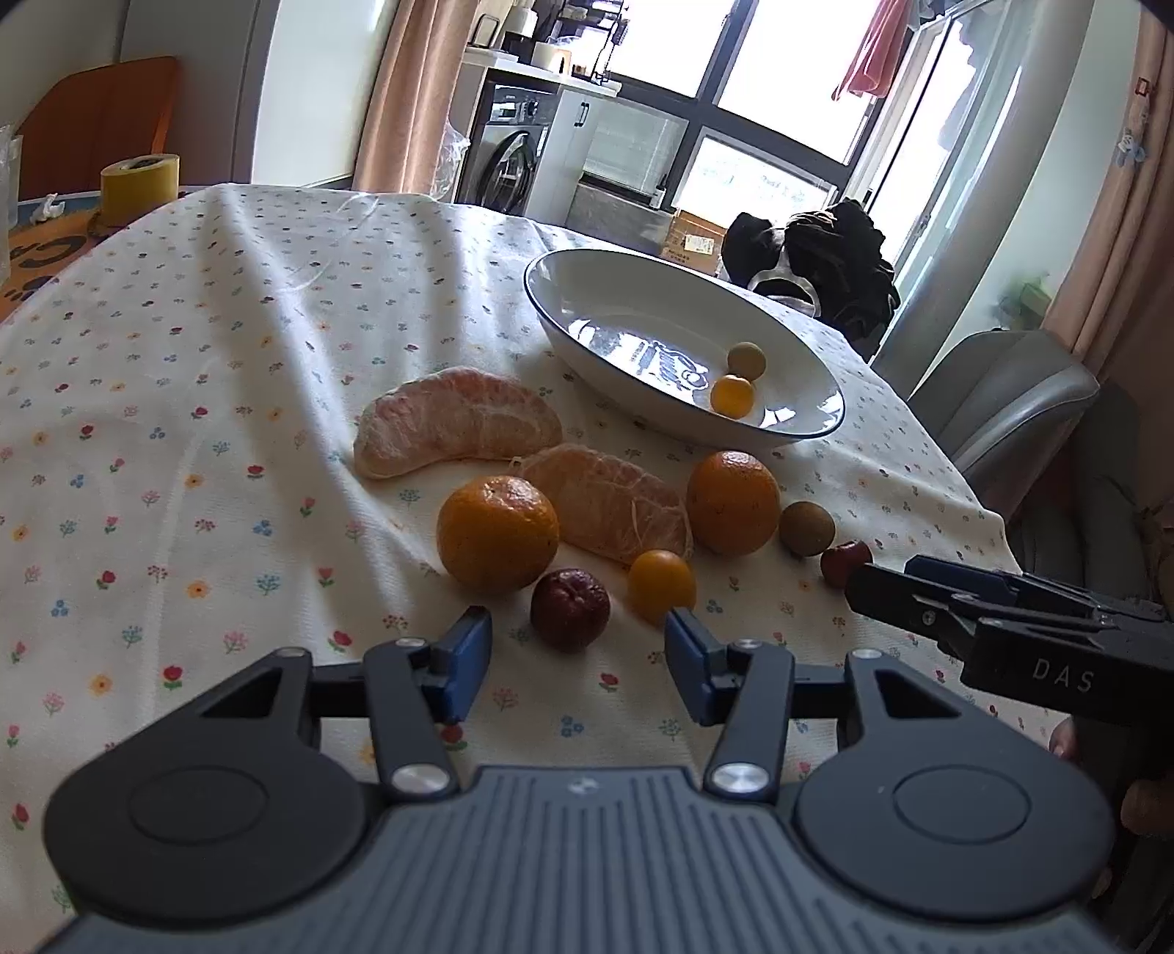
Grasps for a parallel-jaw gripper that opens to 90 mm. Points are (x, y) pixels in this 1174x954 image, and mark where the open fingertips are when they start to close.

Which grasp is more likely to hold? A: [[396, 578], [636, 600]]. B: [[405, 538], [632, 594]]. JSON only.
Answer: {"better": "B", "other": "blocked"}

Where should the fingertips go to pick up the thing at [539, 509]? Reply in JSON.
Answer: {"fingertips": [[400, 574], [601, 564]]}

